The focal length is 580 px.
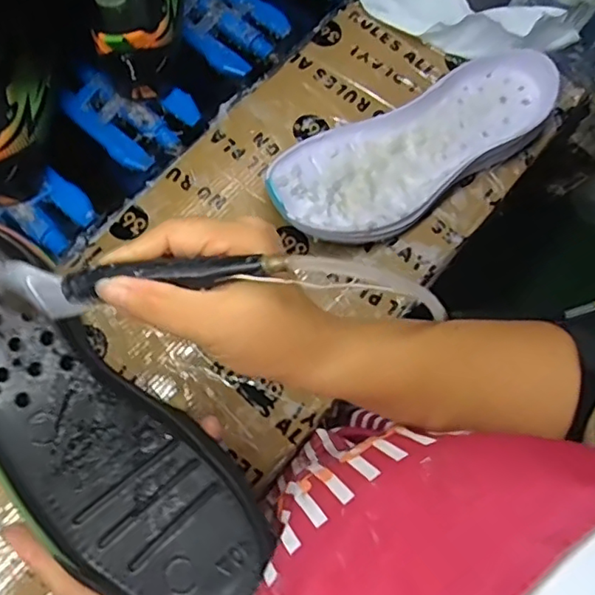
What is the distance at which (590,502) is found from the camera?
22.0 cm

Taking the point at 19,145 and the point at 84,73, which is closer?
the point at 19,145

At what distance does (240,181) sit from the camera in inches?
19.47

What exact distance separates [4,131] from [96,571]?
33.4 centimetres

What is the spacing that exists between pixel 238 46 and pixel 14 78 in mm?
228

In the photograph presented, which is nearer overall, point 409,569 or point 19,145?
point 409,569

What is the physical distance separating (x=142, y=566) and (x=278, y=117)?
37.2 cm

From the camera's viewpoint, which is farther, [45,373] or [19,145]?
[19,145]

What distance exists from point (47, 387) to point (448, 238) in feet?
1.124

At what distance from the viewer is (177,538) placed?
33.3cm

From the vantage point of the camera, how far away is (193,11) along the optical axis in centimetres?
58.2

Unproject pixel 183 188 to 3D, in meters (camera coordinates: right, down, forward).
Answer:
(-0.100, -0.096, 0.488)

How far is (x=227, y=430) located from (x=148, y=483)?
11.1 centimetres

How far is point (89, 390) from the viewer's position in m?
0.333

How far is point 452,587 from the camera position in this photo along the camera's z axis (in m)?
0.218

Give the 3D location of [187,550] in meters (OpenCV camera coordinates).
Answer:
(-0.064, 0.141, 0.332)

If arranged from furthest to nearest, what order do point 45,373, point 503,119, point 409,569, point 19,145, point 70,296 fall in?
point 503,119
point 19,145
point 45,373
point 70,296
point 409,569

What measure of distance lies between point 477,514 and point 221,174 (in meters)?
0.350

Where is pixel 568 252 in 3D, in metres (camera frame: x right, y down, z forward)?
(0.330, -0.059, 0.737)

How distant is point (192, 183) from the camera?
0.491 meters

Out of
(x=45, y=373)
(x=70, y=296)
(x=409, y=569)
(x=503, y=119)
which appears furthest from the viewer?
(x=503, y=119)

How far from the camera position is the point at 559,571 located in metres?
0.203

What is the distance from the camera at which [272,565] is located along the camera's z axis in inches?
10.89
